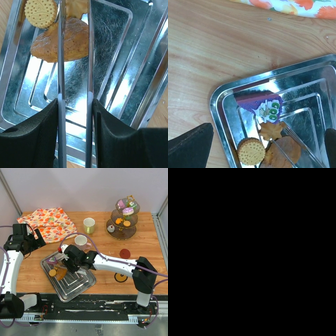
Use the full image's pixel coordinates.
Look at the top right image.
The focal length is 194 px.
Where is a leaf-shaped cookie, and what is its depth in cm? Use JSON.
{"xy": [271, 130], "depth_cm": 34.3}
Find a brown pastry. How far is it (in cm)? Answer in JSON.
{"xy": [281, 160], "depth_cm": 34.4}
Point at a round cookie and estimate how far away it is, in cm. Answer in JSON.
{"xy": [250, 151], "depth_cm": 33.6}
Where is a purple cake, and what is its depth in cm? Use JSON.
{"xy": [261, 105], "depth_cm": 29.9}
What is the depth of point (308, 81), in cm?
35.3
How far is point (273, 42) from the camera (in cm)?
32.2
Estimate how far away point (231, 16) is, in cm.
29.5
